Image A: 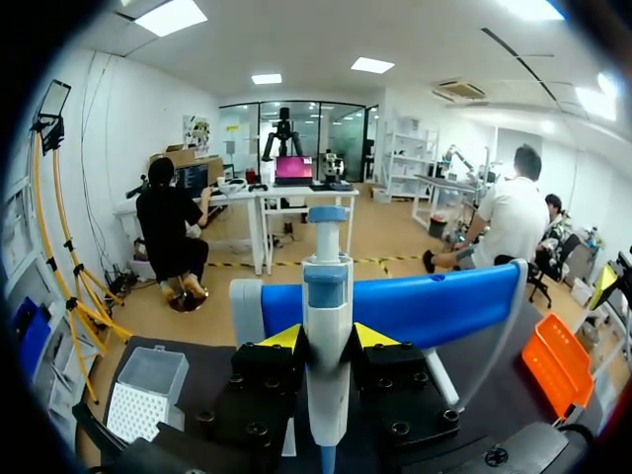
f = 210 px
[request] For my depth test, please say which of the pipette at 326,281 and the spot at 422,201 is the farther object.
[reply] the spot at 422,201
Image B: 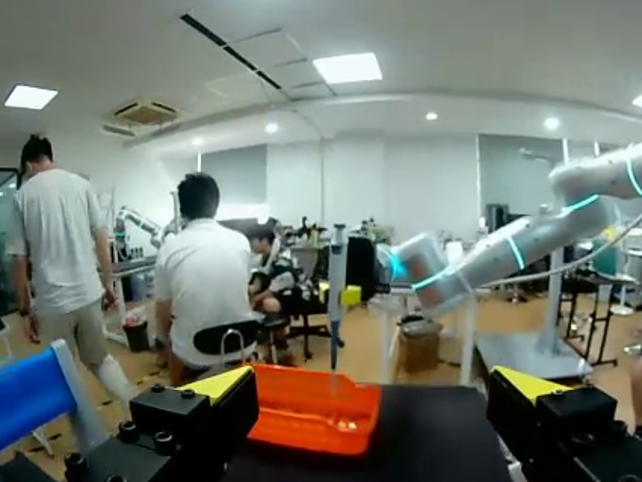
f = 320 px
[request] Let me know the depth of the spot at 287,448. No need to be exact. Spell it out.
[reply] forty-eight centimetres
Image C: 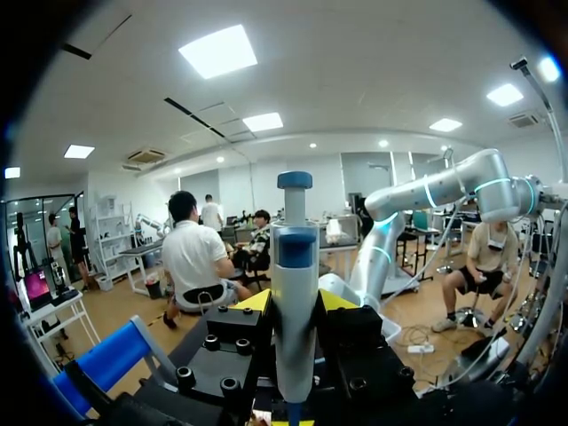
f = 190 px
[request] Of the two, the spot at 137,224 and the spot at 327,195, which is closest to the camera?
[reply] the spot at 137,224
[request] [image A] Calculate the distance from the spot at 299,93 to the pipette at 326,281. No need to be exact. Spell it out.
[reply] five hundred eighty-five centimetres
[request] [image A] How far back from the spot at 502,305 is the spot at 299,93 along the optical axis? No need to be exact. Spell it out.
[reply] four hundred sixteen centimetres
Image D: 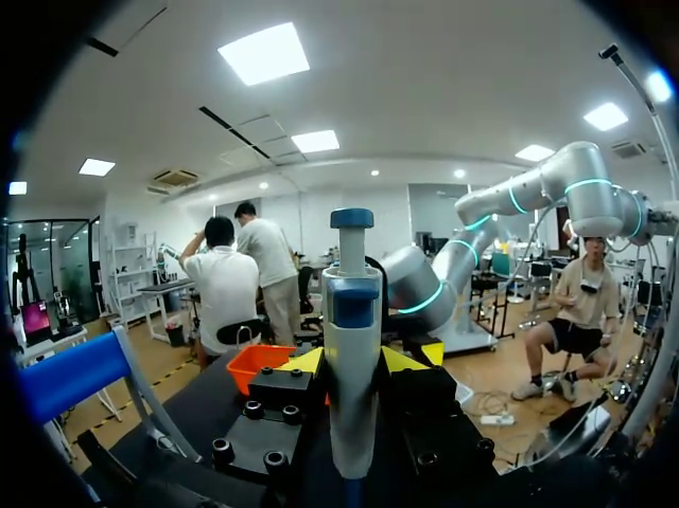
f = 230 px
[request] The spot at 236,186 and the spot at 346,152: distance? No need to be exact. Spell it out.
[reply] two hundred forty-four centimetres
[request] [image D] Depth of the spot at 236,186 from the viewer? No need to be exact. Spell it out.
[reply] four hundred ten centimetres
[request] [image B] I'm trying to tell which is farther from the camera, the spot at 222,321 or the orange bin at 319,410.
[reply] the spot at 222,321
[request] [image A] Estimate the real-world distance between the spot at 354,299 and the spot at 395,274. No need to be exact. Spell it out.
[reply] one hundred ninety-one centimetres
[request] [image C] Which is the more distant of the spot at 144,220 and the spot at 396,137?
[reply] the spot at 396,137
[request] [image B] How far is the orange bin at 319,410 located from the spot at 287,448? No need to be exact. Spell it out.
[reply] thirteen centimetres
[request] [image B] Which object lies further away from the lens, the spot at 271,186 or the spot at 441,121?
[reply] the spot at 271,186
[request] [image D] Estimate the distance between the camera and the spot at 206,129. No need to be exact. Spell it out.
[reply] one hundred eighty-nine centimetres
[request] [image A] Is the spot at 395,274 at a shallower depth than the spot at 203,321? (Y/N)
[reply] N
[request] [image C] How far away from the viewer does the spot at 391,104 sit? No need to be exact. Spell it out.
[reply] two hundred twenty-eight centimetres
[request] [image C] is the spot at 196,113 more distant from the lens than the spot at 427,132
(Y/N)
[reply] N
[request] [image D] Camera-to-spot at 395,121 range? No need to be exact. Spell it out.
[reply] two hundred thirty-eight centimetres
